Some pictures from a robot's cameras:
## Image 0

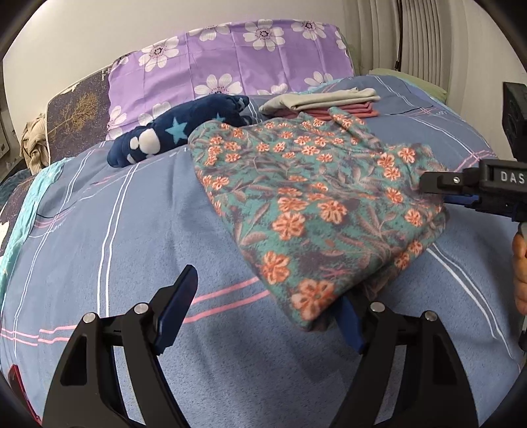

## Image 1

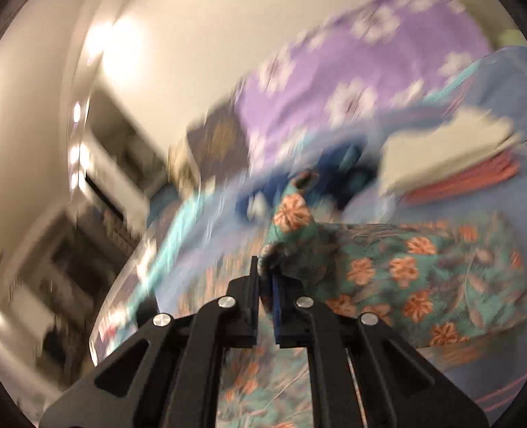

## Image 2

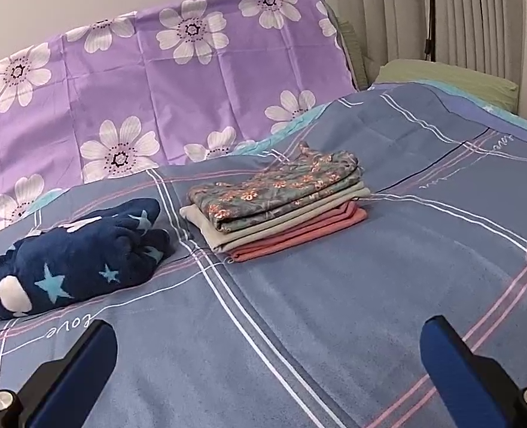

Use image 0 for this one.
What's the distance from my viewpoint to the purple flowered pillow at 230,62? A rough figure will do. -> Approximately 81 cm
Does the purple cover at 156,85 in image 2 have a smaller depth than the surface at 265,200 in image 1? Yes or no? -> No
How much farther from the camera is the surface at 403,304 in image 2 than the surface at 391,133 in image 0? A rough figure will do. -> 11 cm
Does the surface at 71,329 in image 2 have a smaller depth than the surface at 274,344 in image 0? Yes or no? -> No
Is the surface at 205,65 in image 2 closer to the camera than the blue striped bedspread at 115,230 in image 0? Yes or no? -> No
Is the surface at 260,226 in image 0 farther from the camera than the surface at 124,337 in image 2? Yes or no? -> No
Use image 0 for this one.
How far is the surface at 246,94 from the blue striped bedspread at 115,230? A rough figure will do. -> Approximately 91 cm
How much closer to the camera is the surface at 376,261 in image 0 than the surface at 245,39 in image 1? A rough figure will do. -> 80 cm
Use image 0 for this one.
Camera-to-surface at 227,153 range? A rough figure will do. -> Approximately 24 cm
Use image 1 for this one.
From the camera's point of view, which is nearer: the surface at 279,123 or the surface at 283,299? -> The surface at 283,299
